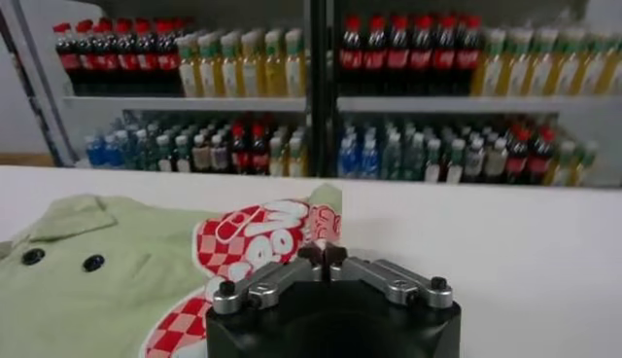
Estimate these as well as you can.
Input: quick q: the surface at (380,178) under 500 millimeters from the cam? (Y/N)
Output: N
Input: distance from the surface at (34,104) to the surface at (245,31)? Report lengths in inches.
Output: About 30.1 inches, straight-line.
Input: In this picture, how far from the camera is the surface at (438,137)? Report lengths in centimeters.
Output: Its depth is about 120.6 centimeters.
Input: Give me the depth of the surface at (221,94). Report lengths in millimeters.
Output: Around 1102 millimeters.
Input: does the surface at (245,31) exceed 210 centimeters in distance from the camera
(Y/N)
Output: N
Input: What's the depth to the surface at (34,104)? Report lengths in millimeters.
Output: Roughly 1075 millimeters from the viewpoint.
